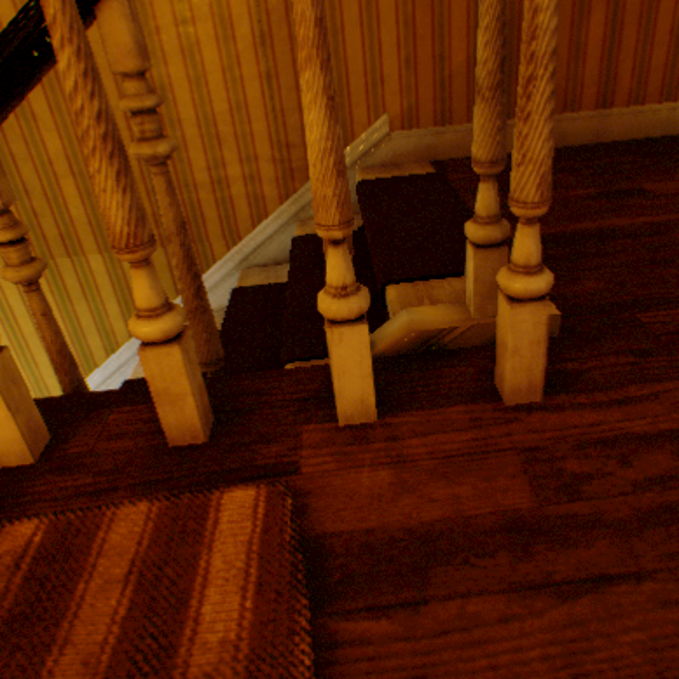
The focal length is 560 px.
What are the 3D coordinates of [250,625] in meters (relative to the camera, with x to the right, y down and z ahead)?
(-0.12, 0.38, 0.78)

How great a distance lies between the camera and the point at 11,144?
2.67m

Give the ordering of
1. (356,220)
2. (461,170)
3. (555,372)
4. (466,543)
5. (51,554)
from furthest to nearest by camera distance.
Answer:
(356,220)
(461,170)
(555,372)
(51,554)
(466,543)

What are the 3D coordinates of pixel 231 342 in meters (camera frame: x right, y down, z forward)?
(-0.44, 0.01, 2.35)

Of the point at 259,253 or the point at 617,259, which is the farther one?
the point at 259,253

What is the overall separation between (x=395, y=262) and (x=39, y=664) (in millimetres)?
1307

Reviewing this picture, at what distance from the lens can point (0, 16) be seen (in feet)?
7.86

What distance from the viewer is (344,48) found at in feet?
8.17

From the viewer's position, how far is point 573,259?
166cm

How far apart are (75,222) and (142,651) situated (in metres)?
2.57

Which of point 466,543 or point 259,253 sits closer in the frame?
point 466,543

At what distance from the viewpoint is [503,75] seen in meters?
1.05

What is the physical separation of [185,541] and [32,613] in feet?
0.72

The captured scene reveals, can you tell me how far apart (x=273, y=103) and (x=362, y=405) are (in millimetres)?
1976

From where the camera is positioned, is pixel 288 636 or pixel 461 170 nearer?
pixel 288 636

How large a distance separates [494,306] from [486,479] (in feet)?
1.53

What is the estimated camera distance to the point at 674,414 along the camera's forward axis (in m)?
1.05

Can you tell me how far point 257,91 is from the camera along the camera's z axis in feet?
8.46

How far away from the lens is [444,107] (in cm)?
264

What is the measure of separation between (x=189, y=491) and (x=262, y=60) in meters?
2.15

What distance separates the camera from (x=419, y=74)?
2556 millimetres

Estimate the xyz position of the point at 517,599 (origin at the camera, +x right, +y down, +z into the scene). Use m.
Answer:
(0.25, 0.36, 0.78)

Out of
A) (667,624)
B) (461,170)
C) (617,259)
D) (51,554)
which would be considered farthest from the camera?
(461,170)
